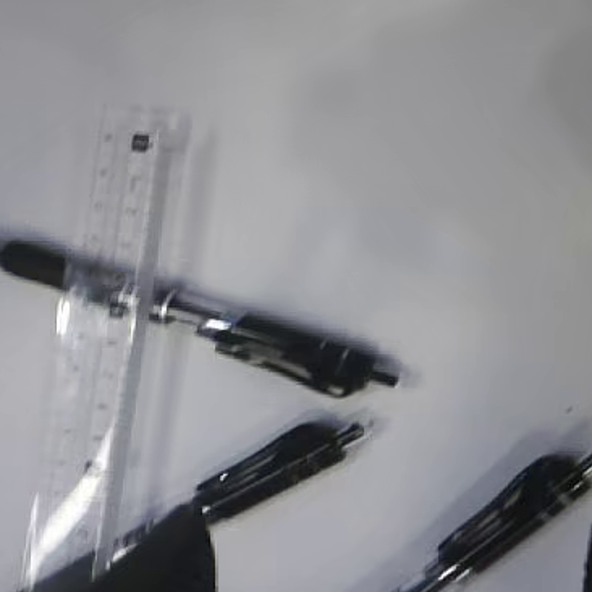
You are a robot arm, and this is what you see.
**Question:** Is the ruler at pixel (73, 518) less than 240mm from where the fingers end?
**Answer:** Yes

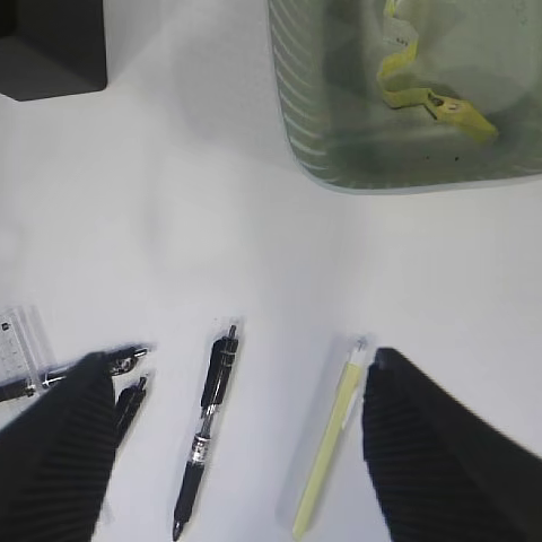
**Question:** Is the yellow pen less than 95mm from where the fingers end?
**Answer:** No

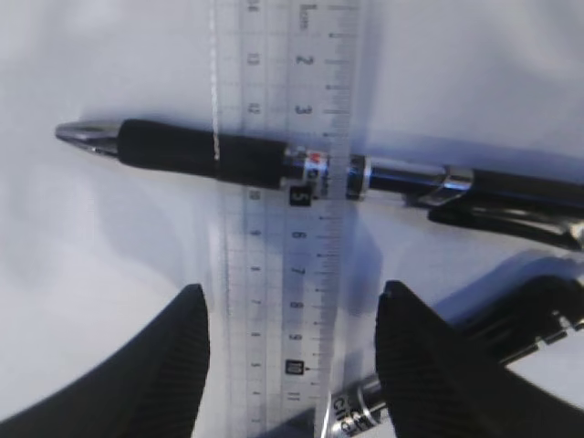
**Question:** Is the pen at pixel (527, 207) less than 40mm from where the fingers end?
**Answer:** No

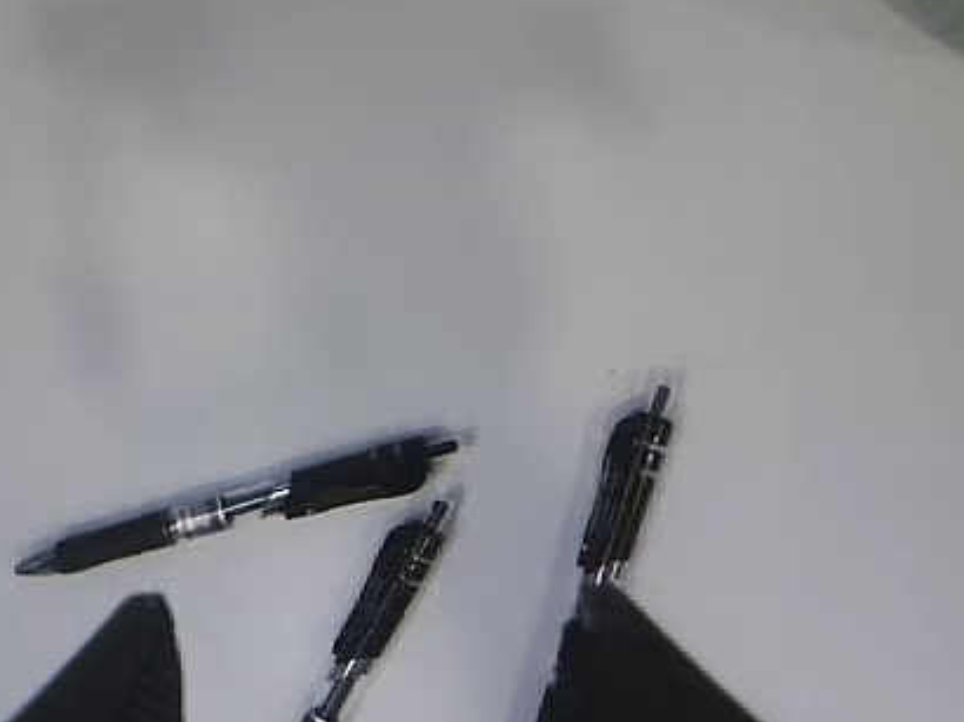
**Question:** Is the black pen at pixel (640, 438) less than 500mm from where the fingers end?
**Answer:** Yes

